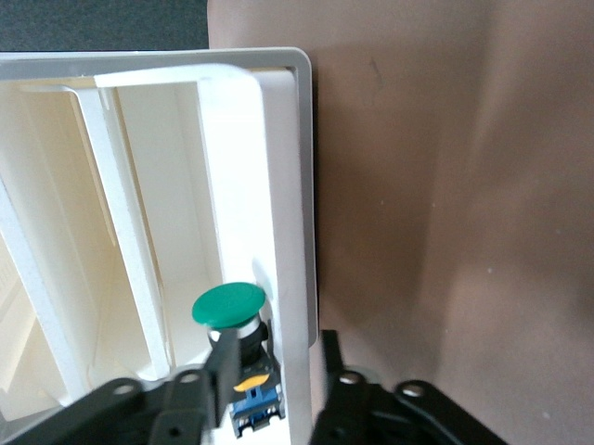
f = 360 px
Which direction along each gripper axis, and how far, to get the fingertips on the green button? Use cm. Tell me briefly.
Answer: Approximately 2.7 cm left, 1.8 cm up and 2.8 cm forward.
